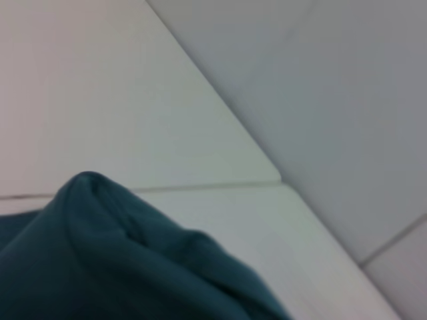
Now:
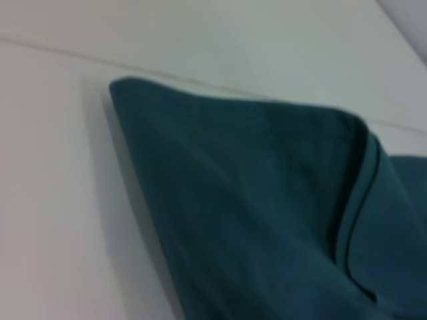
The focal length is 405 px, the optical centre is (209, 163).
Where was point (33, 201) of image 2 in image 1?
out of view
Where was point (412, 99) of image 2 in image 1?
[205, 148]
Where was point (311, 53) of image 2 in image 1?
[77, 119]
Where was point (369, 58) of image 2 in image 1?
[159, 111]
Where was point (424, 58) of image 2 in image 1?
[228, 97]
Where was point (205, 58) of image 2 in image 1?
out of view
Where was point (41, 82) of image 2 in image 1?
out of view
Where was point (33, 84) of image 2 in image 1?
out of view
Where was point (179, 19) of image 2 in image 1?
out of view
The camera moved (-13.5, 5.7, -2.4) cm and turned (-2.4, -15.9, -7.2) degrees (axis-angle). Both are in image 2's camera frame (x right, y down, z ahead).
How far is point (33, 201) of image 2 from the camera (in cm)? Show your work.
Match in image 1: out of view, so can't triangulate
Depth: about 19.8 cm
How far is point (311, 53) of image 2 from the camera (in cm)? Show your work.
Match in image 1: (77, 119)
Lens distortion: small
Without the rotation = (77, 119) rotated by (2.4, 15.9, 7.2) degrees = (200, 95)
Shift in x = 200 - 311 = -111 px
Pixels from centre = 200 - 209 = -9 px
Depth = (focal length * move right - pixels from centre * move ahead) / shift = (405 * (-13.5) - (-9) * (-2.4)) / (-111) = (-5467.5 - 21.6) / (-111) = -5489.1 / (-111) = 49.5 cm
